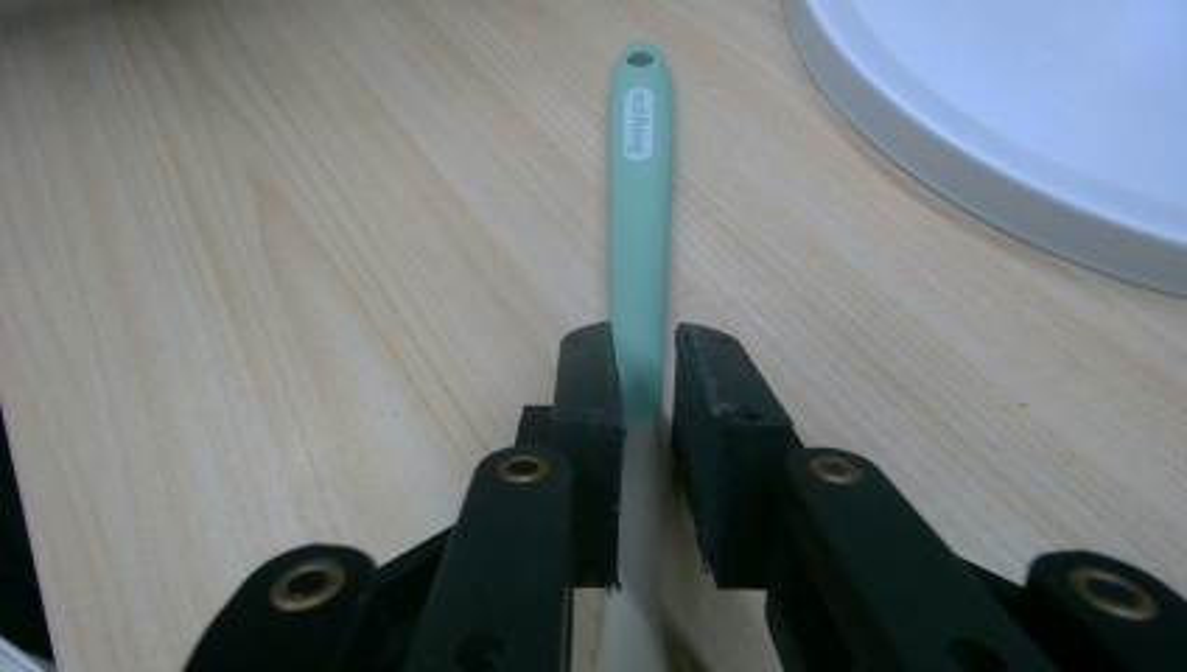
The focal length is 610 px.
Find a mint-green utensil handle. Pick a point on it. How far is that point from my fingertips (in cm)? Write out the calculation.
Where the fingertips would meet: at (640, 371), depth ≈ 11.2 cm
Mint-green utensil handle: at (639, 91), depth ≈ 14.0 cm
Forward = object depth - fingertip depth = 14.0 - 11.2 = 2.8 cm
Right of the fingertips ≈ 0.2 cm
Down from the fingertips ≈ -6.3 cm
Straight-line distance = √(forward² + right² + down²) = √(2.8² + 0.2² + (-6.3)²) = 6.9 cm
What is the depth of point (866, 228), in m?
0.133
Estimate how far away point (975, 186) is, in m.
0.127
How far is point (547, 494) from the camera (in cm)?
6.5
